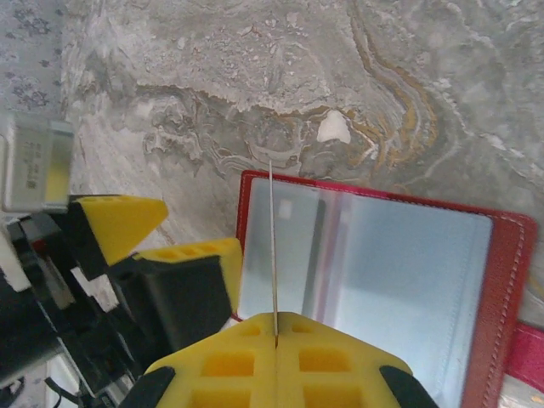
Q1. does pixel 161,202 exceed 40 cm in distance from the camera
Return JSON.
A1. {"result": false}

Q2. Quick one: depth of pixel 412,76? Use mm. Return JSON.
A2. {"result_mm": 152}

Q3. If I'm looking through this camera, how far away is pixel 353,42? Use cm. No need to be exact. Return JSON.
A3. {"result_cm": 17}

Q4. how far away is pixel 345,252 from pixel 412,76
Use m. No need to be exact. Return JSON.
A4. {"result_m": 0.09}

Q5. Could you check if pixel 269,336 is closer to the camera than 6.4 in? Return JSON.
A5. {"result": true}

